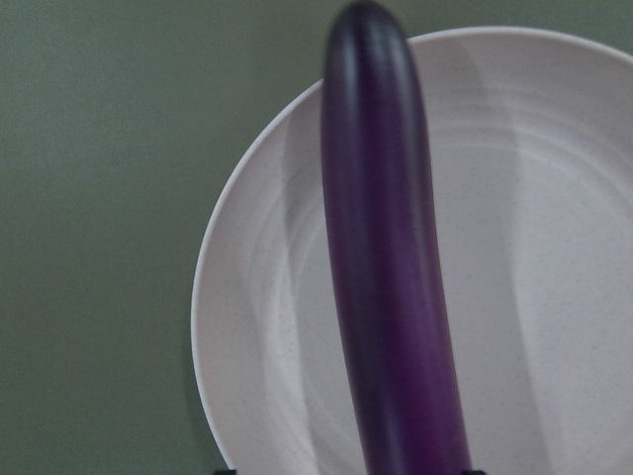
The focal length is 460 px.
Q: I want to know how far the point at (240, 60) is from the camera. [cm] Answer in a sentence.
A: Looking through the camera, the point at (240, 60) is about 22.3 centimetres away.
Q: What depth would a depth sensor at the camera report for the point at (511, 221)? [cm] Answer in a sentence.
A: The point at (511, 221) lies at roughly 19.7 centimetres from the camera.
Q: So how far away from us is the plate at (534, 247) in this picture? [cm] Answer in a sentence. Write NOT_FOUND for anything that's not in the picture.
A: The z-distance from the camera to the plate at (534, 247) is 19.5 centimetres.
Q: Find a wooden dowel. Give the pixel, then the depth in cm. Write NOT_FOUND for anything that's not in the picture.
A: NOT_FOUND
